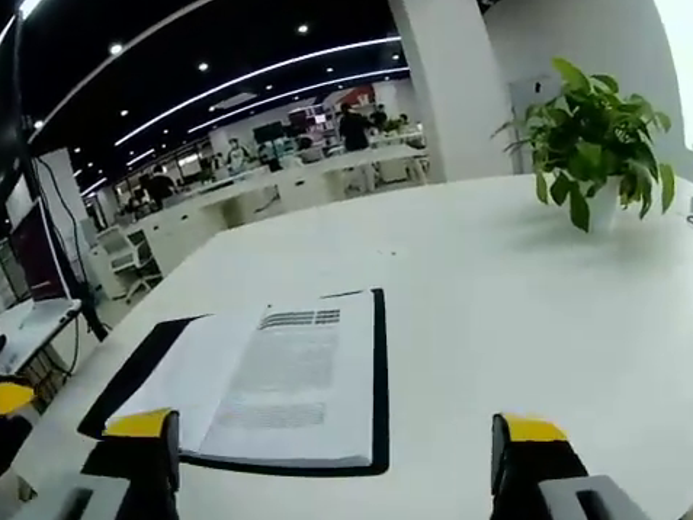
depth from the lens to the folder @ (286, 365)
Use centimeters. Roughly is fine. 36 centimeters
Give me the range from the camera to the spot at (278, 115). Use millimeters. 5942 millimeters
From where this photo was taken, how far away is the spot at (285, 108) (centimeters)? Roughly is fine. 590 centimeters
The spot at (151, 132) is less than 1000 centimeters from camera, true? Yes
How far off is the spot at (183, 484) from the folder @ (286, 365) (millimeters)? 196 millimeters
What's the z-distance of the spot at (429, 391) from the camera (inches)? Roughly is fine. 11 inches
